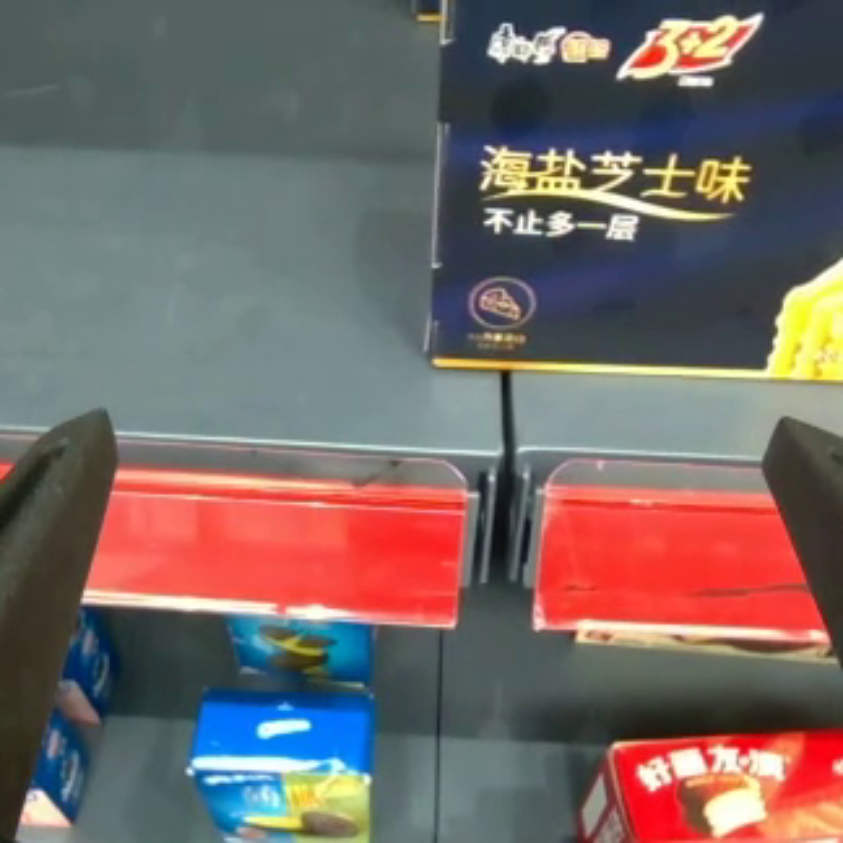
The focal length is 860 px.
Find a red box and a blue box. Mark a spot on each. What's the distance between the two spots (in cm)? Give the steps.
Red box: pixel (729, 815), depth ≈ 44.7 cm
Blue box: pixel (282, 742), depth ≈ 45.2 cm
Gap across the image ≈ 23.9 cm
Depth gap = 45.2 - 44.7 = 0.5 cm
Total distance = √(gap across the image² + depth gap²) = √(23.9² + 0.5²) = 23.9 cm
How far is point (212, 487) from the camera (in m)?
0.218
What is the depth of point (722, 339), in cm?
22.3
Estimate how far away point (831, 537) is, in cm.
10.7
